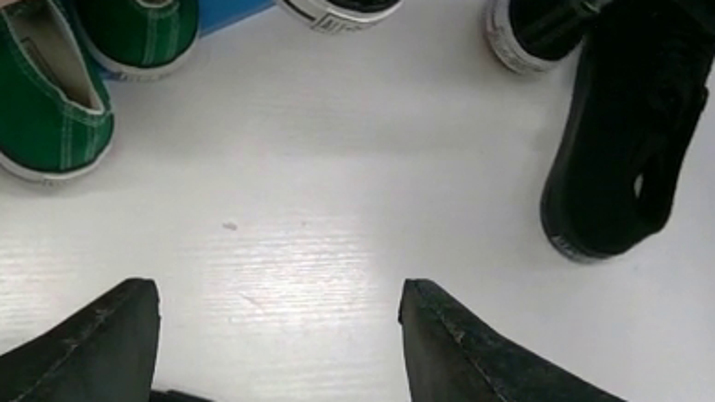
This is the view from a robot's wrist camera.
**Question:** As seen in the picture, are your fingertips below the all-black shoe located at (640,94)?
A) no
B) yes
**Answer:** B)

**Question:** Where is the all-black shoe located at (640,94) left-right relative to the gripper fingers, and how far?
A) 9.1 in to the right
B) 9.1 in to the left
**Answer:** A)

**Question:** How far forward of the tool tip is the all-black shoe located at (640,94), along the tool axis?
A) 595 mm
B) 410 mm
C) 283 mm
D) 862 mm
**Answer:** C)

